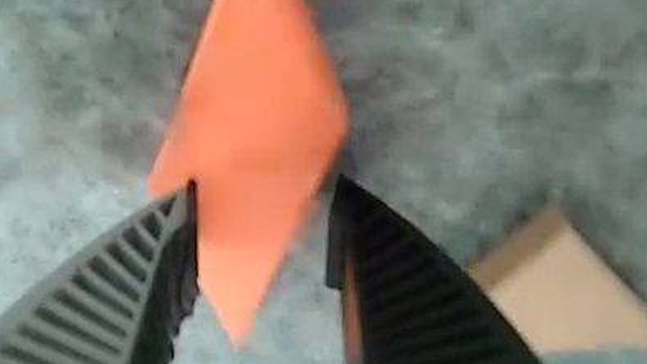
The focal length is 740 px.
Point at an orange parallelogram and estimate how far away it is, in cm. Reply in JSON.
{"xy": [251, 113], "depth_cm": 10.6}
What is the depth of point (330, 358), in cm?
13.2
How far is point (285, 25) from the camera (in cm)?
10.1
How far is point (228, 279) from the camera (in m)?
0.120
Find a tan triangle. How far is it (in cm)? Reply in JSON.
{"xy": [569, 294], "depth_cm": 12.2}
